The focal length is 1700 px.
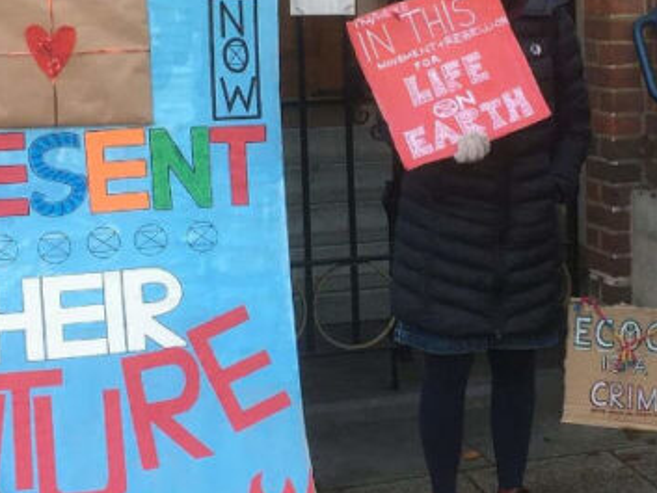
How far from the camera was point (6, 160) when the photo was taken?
15.4ft

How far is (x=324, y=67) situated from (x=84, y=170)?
5.65 m

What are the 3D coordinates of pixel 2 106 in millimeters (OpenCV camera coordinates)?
(-857, -369, 4665)

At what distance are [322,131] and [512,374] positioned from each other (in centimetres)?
403

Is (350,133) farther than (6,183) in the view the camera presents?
Yes

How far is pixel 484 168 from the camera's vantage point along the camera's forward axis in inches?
178

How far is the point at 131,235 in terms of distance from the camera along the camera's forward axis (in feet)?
15.8

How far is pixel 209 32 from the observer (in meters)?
4.83

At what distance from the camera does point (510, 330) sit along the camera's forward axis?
4.55m

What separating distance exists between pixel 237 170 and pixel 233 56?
1.05 ft

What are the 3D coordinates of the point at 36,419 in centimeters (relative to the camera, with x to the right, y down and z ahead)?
(-79, 47, 475)

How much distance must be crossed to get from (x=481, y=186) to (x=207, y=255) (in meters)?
0.85

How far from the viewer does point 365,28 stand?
4.60m

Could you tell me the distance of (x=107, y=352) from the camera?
480 centimetres

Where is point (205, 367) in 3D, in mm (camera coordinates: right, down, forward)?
(-344, 343, 4888)

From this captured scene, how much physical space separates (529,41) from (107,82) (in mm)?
1152

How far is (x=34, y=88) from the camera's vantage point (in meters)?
4.68

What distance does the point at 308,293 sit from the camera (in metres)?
6.37

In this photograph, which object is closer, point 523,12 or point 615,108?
point 523,12

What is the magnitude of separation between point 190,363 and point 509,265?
0.97m

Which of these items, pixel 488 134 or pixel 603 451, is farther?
pixel 603 451
